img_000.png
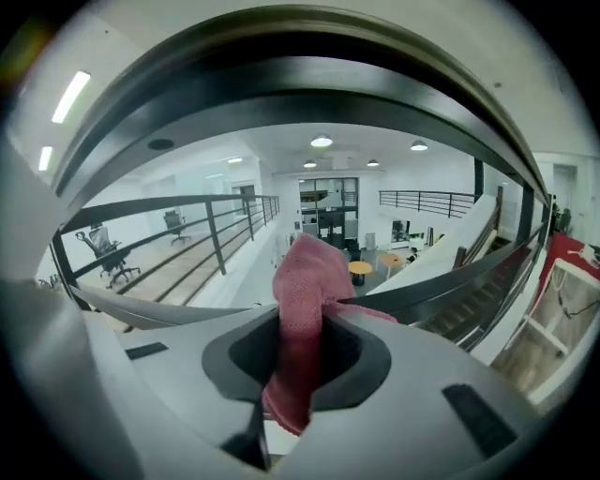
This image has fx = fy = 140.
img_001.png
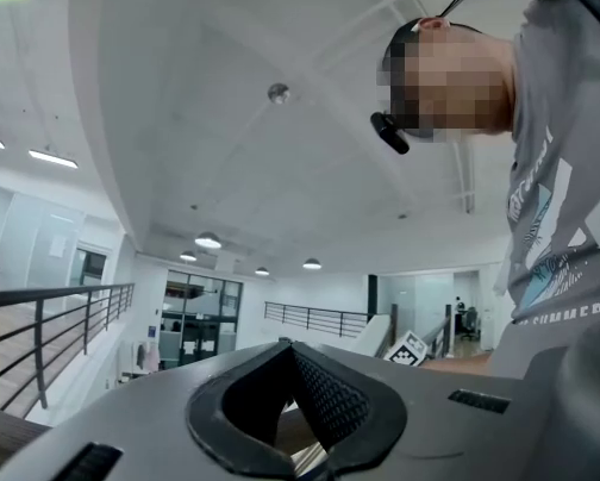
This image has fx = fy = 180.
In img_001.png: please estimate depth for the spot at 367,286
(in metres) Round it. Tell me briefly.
About 5.8 meters from the camera.
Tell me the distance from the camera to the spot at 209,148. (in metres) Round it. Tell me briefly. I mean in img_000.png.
4.1 meters, roughly.
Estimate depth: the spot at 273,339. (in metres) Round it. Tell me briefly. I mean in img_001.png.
The camera is 8.7 meters from the spot at 273,339.
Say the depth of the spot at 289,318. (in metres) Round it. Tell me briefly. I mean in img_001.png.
Around 7.7 meters.
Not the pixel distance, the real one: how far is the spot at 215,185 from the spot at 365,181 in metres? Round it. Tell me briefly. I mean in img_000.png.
Close to 8.0 meters.
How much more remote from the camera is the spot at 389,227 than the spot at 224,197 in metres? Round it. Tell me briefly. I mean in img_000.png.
The gap is 7.0 meters.
